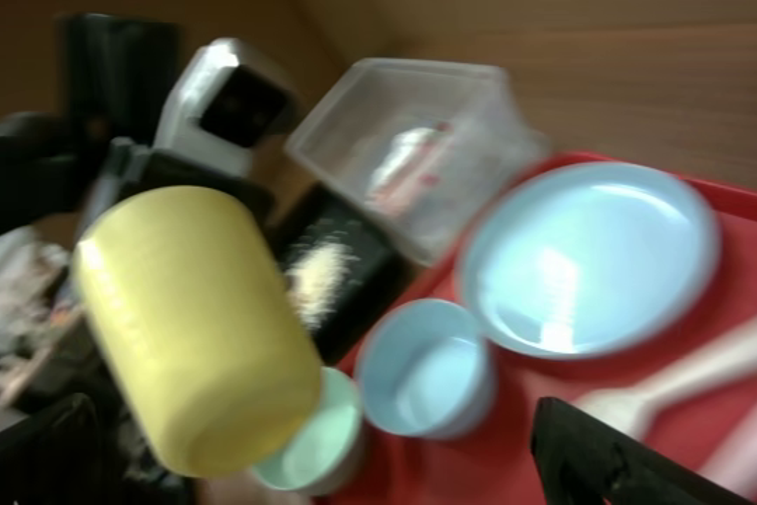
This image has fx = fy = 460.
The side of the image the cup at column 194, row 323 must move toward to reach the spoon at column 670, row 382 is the right.
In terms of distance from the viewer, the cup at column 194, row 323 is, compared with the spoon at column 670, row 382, closer.
